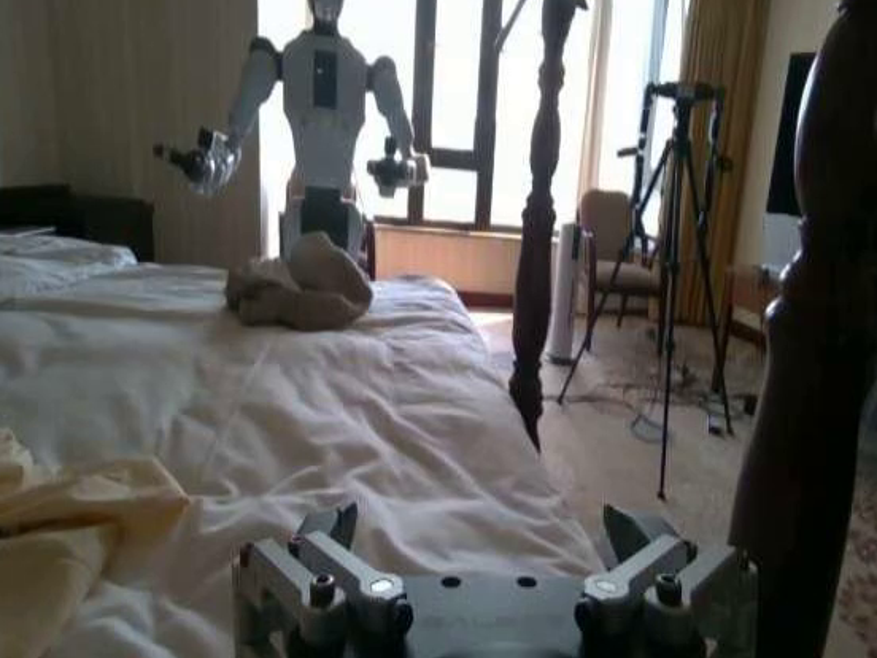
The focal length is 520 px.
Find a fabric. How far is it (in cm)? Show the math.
Pixel: (274, 290)
Endpoints: (242, 320), (356, 265)
Size in the image = sqrt((356 - 242)**2 + (320 - 265)**2) = 127 px
Actual size ~ 29.3 cm
Distance = focal length * actual size / size in the image = 520 * 29.3 / 127 = 120.0 cm
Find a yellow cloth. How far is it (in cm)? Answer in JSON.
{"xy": [29, 533], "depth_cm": 44.4}
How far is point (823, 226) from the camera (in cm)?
42.1
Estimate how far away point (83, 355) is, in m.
0.867
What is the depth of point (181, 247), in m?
3.272
